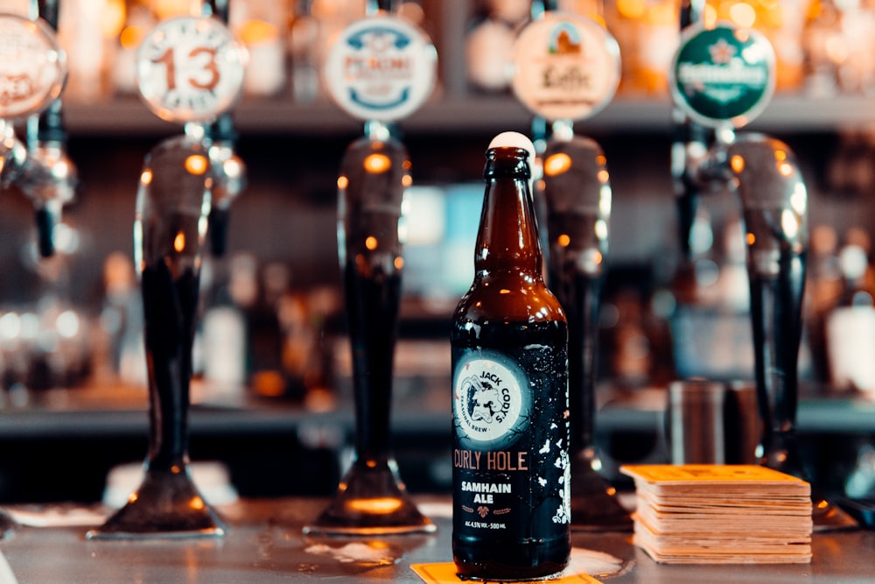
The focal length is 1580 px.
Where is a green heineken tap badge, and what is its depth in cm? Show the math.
Position in the image: (723, 74)
Edge pixels: (671, 81), (773, 66)
Size in the image = sqrt((773 - 671)**2 + (81 - 66)**2) = 103 px
Actual size ~ 7.4 cm
Distance from the camera = focal length * actual size / size in the image = 1580 * 7.4 / 103 = 113.5 cm
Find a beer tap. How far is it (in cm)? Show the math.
Position in the image: (174, 256)
Edge pixels: (152, 537), (209, 7)
Size in the image = sqrt((209 - 152)**2 + (537 - 7)**2) = 533 px
Actual size ~ 35.8 cm
Distance from the camera = focal length * actual size / size in the image = 1580 * 35.8 / 533 = 106.1 cm
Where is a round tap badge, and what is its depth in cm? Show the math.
Position in the image: (381, 69)
Edge pixels: (324, 80), (437, 58)
Size in the image = sqrt((437 - 324)**2 + (80 - 58)**2) = 115 px
Actual size ~ 8.3 cm
Distance from the camera = focal length * actual size / size in the image = 1580 * 8.3 / 115 = 114.0 cm
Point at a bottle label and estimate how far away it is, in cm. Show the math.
Position in the image: (510, 444)
Edge pixels: (508, 355), (512, 538)
Size in the image = sqrt((512 - 508)**2 + (538 - 355)**2) = 183 px
Actual size ~ 10.5 cm
Distance from the camera = focal length * actual size / size in the image = 1580 * 10.5 / 183 = 90.7 cm
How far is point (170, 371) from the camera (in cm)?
106.2
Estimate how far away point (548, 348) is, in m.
0.914
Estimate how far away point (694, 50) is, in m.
1.129
